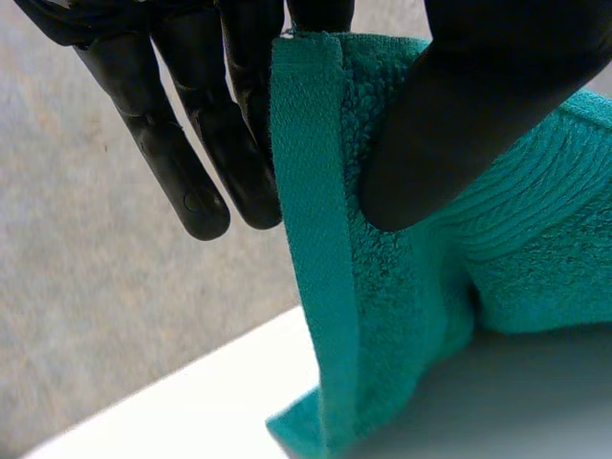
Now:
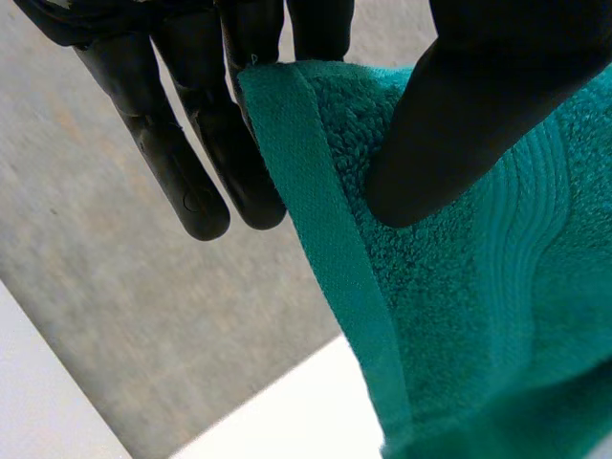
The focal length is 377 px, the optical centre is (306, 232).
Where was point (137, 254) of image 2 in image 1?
[33, 203]
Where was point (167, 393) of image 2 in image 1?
[48, 371]
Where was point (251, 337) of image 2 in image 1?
[160, 316]
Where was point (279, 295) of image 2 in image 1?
[200, 273]
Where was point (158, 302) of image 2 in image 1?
[52, 263]
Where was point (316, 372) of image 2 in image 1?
[226, 362]
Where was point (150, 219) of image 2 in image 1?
[56, 165]
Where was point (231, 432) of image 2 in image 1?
[117, 423]
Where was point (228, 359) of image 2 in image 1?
[129, 338]
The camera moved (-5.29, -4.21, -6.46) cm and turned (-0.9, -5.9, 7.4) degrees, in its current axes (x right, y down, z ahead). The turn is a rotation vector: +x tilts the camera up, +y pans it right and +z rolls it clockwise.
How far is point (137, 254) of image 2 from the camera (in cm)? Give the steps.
In image 1: (33, 203)
Lens distortion: small
With the camera's turn undone = (33, 203) rotated by (0.9, 5.9, -7.4) degrees = (86, 230)
Parallax in x = 86 - 137 = -51 px
Pixels from centre = 86 - 306 = -220 px
Depth = (focal length * move right - pixels from centre * move ahead) / parallax = (377 * (-5.29) - (-220) * (-6.46)) / (-51) = (-1994.33 - 1421.2) / (-51) = -3415.53 / (-51) = 67.0 cm
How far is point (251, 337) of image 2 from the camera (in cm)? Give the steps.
In image 1: (160, 316)
Lens distortion: small
With the camera's turn undone = (160, 316) rotated by (0.9, 5.9, -7.4) degrees = (214, 322)
Parallax in x = 214 - 251 = -37 px
Pixels from centre = 214 - 306 = -92 px
Depth = (focal length * move right - pixels from centre * move ahead) / parallax = (377 * (-5.29) - (-92) * (-6.46)) / (-37) = (-1994.33 - 594.32) / (-37) = -2588.65 / (-37) = 70.0 cm
